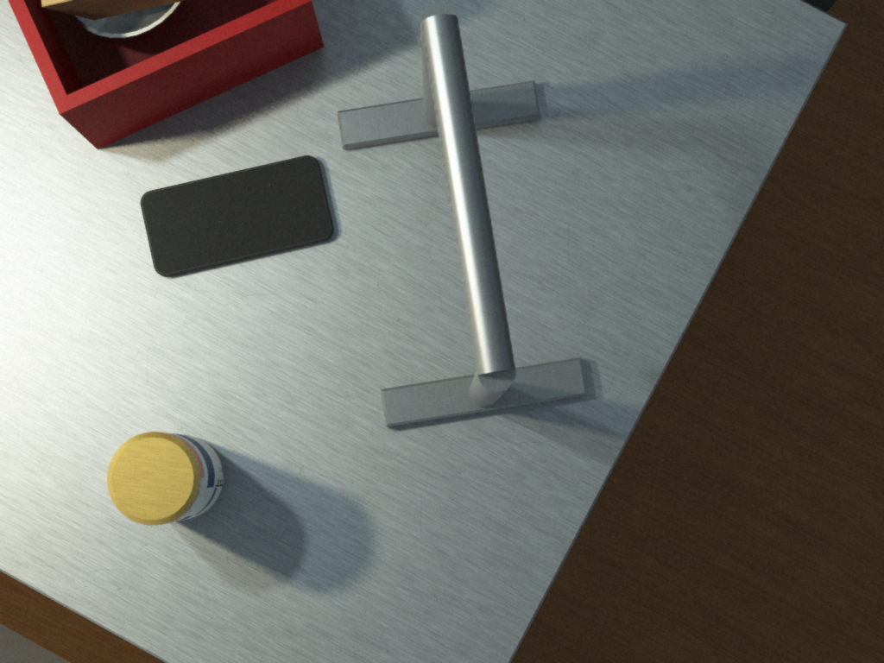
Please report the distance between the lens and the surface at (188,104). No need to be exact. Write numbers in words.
One hundred eighteen centimetres
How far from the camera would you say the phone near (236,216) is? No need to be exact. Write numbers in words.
One hundred seventeen centimetres
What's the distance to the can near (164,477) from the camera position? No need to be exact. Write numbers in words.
One hundred four centimetres
